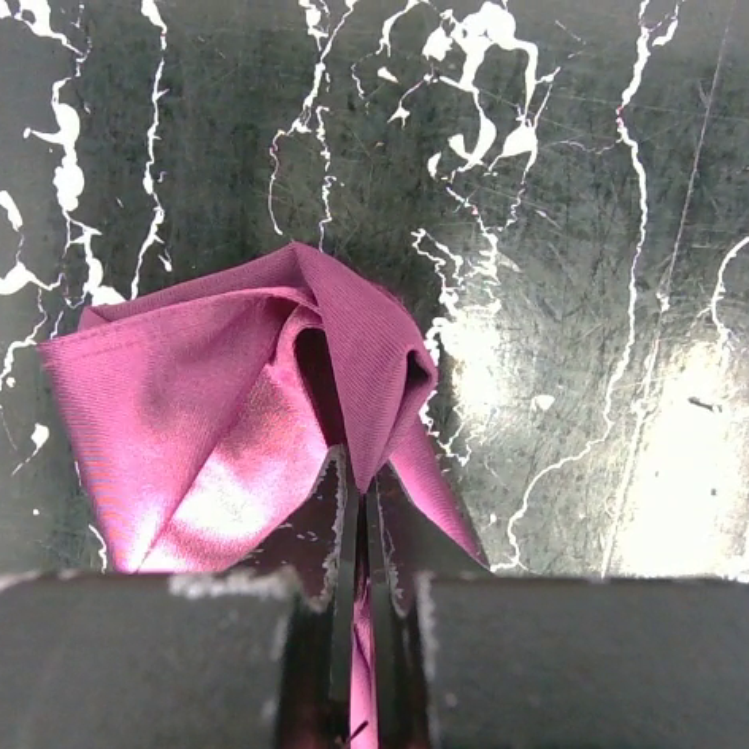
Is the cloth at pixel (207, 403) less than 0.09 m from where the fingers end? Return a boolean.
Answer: true
